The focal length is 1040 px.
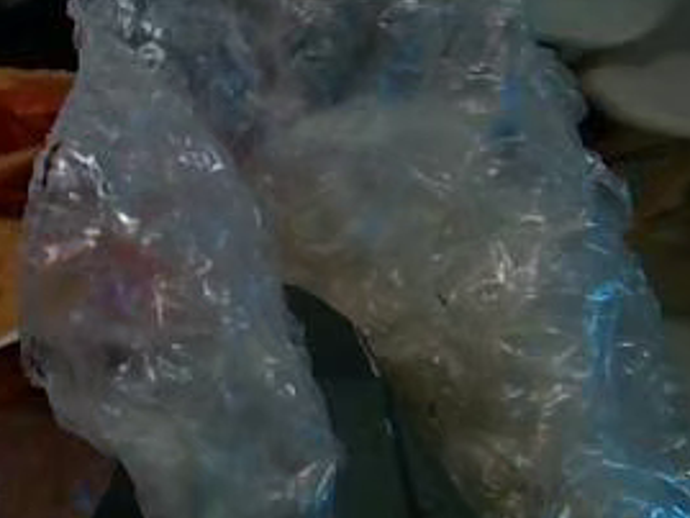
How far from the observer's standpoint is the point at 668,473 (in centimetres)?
10.7

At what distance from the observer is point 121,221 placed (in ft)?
0.251

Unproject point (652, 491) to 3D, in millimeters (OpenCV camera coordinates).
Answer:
(28, 21, 103)

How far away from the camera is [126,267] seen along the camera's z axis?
74 mm

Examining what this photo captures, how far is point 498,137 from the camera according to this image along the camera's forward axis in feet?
0.393

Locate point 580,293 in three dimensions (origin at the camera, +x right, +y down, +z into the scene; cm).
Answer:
(2.3, 0.3, 10.8)

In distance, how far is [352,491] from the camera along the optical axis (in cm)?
7.5

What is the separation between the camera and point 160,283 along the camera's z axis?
7.4 cm

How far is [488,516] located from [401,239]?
0.030 m

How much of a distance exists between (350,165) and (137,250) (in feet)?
0.152

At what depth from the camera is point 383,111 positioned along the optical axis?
0.401 ft

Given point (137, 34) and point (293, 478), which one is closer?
point (293, 478)

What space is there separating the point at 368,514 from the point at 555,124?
0.208 feet

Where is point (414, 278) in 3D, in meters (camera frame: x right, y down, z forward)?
(0.007, 0.002, 0.110)

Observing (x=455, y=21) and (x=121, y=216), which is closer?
(x=121, y=216)

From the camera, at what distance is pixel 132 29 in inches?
4.45

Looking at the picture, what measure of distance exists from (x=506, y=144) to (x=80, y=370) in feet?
0.206

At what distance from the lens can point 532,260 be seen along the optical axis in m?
0.110

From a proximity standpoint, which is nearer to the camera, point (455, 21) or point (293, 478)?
point (293, 478)

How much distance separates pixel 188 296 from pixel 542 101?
0.065 metres
